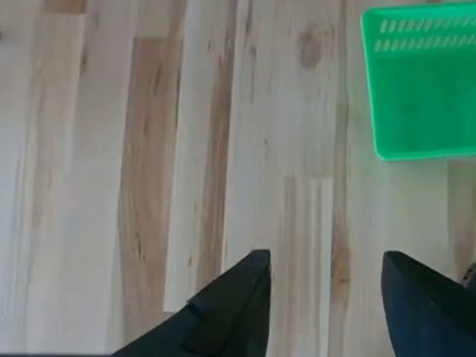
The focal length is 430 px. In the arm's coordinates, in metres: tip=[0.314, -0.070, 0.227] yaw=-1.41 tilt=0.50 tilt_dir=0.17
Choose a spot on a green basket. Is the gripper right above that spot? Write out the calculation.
Green basket: pixel (472, 76)
Spot straight below the gripper: (310, 266)
Error right in the image ≈ 0.138 m
Error up in the image ≈ 0.157 m
Image right, in the arm's axes = (cos(yaw), sin(yaw)) = (cos(-1.41), sin(-1.41)) = (0.160, -0.987)
Image up, in the arm's axes = (-sin(yaw), cos(yaw)) = (0.987, 0.160)
Move = error right * image right + error up * image up = 0.138 * (0.160, -0.987) + 0.157 * (0.987, 0.160) = (0.177, -0.111) m
Goal = tip + move = (0.314, -0.070) + (0.177, -0.111) = (0.491, -0.181) m
Length of the move = sqrt(0.177^2 + (-0.111)^2) = 0.209 m
Lined up (within 0.02 m)? 0.209 >= 0.02, so no
